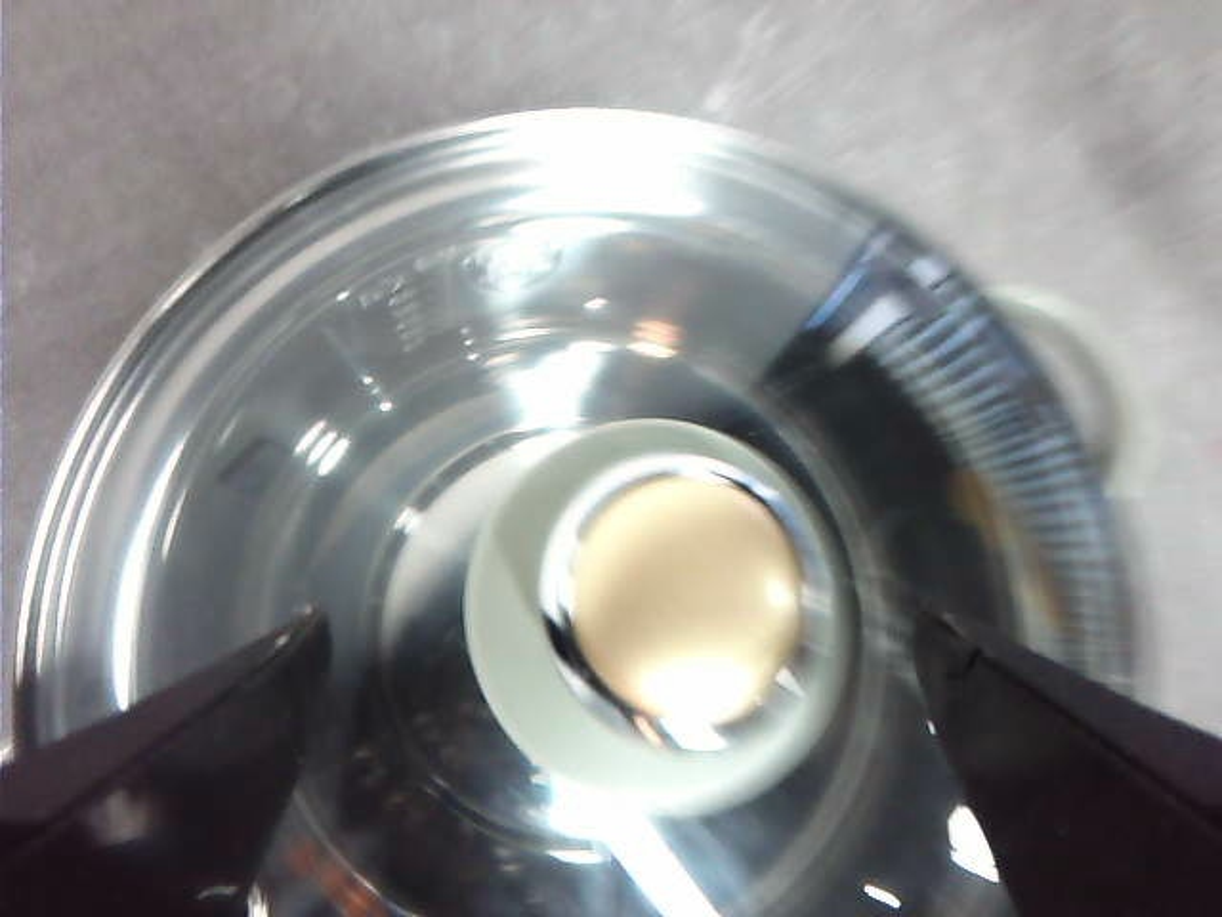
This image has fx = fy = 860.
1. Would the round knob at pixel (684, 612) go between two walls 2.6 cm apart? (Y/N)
N
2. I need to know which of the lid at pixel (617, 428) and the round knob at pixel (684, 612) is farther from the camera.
The lid
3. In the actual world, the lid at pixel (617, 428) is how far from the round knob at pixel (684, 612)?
1.6 in
